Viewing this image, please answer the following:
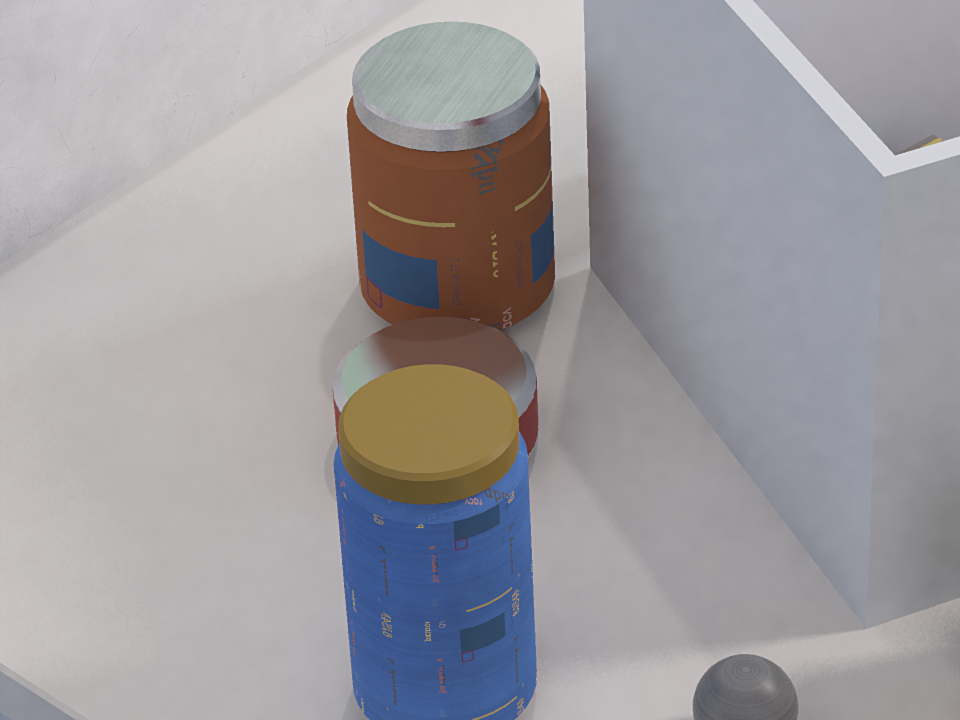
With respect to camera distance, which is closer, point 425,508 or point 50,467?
point 425,508

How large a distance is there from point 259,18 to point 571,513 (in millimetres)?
345

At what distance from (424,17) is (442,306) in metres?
0.262

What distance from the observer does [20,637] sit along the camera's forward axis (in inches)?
55.30

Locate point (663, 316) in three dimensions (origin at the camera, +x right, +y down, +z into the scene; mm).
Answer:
(78, -19, 1505)

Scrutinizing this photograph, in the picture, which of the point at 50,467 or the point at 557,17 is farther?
the point at 557,17

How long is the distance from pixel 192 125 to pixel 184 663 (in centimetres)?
35.8

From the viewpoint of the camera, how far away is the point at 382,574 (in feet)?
4.241

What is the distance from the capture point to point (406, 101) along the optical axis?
148.1 centimetres

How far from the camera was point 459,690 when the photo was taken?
4.342 feet

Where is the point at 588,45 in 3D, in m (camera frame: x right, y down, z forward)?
(0.046, -0.133, 1.498)

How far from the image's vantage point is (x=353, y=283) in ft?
5.167

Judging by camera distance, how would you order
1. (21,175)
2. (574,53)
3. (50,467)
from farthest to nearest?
1. (574,53)
2. (21,175)
3. (50,467)

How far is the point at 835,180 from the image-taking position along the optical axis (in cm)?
129.2

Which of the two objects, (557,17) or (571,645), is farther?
(557,17)

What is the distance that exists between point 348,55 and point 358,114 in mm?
226

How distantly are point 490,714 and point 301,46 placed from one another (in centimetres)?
47.2

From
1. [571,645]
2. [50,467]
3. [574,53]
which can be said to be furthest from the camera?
[574,53]

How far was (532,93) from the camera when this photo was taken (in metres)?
1.485

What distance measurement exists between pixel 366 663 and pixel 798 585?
18.9 cm

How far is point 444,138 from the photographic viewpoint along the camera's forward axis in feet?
4.823

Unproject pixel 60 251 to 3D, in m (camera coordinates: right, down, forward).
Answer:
(-0.190, -0.049, 1.602)

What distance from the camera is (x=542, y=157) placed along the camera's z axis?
150.3cm
